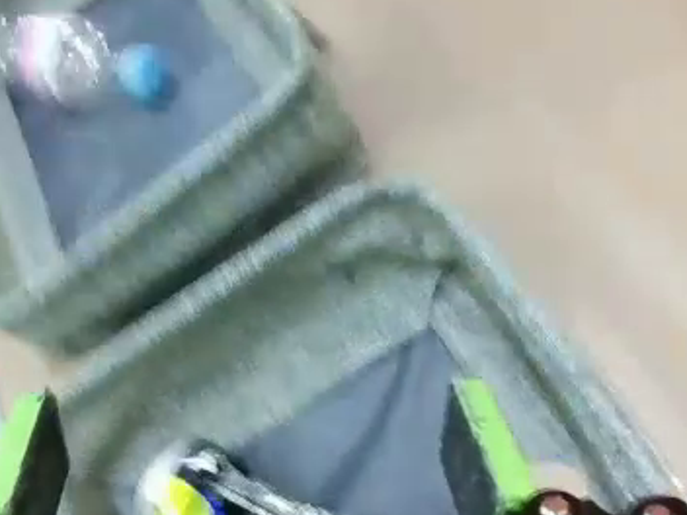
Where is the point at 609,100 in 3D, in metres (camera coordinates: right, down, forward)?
(0.153, -0.086, 0.376)

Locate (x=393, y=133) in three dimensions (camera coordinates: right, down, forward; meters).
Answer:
(0.030, -0.071, 0.403)

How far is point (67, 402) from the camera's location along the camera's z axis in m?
0.293

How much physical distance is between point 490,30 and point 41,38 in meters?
0.291

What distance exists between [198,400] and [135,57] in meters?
0.232

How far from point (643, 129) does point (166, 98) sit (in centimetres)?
29.7

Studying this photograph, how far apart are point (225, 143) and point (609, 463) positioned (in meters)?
0.210

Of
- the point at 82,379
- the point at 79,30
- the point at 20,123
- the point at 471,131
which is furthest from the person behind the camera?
the point at 20,123

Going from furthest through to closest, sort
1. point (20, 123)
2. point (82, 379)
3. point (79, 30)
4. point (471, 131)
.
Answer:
point (20, 123) → point (79, 30) → point (471, 131) → point (82, 379)

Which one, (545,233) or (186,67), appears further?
(186,67)

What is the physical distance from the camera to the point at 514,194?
37.1 cm

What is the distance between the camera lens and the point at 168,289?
361 millimetres

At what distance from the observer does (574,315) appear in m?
0.339

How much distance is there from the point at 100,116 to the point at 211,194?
179 mm

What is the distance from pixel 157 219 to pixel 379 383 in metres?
0.133

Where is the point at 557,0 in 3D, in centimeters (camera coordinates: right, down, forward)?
(13.8, -15.7, 40.9)

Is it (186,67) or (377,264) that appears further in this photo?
(186,67)

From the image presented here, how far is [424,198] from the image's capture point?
0.287 m

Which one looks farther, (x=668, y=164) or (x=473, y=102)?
(x=473, y=102)

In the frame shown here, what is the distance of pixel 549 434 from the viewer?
305mm

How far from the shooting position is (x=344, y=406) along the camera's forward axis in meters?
0.342

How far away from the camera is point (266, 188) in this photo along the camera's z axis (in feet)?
1.131

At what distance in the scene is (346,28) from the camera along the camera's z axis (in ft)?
1.442
